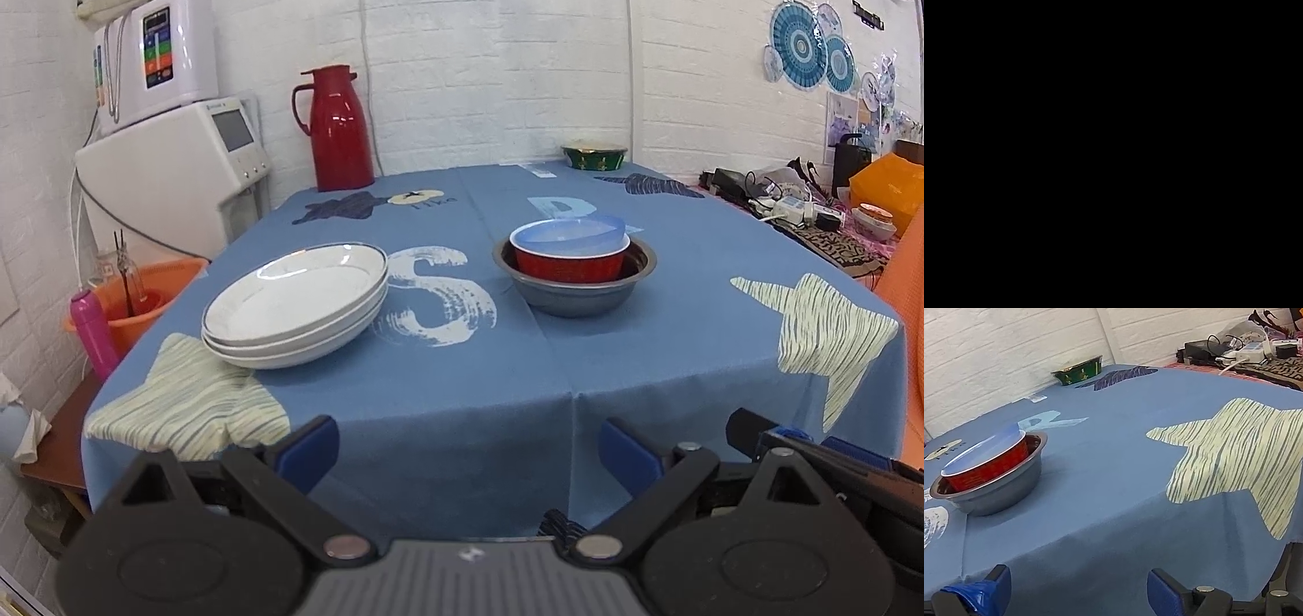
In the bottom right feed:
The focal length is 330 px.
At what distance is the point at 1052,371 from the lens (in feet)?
3.503

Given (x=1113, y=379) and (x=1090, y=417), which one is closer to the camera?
(x=1090, y=417)

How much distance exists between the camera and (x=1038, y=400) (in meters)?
0.889

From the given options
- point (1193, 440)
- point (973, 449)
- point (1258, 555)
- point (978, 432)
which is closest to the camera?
point (1258, 555)

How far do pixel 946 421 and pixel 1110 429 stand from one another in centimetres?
75.4

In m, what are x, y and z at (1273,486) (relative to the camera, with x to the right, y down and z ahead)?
(0.156, 0.021, 0.303)

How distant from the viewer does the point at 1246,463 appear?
0.962 feet

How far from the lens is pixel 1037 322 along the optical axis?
100.5cm

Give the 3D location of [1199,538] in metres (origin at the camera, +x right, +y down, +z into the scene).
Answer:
(0.078, 0.067, 0.291)

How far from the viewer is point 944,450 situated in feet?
2.440

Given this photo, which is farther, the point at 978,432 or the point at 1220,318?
the point at 1220,318

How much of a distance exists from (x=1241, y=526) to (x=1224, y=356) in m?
0.821

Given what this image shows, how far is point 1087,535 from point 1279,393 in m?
0.321

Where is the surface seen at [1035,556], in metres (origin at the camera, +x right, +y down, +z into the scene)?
(-0.062, 0.074, 0.256)

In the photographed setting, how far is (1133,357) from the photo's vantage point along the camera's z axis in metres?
1.142

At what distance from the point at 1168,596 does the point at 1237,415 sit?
324mm

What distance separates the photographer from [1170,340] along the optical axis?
1167mm

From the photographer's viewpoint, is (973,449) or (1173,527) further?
(973,449)

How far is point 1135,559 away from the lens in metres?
0.275

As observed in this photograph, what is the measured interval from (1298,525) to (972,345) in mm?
1000

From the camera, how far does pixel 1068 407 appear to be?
678 millimetres

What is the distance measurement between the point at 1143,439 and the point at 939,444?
674 mm

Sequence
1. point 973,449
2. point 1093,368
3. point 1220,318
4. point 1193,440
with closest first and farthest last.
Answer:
1. point 1193,440
2. point 973,449
3. point 1093,368
4. point 1220,318
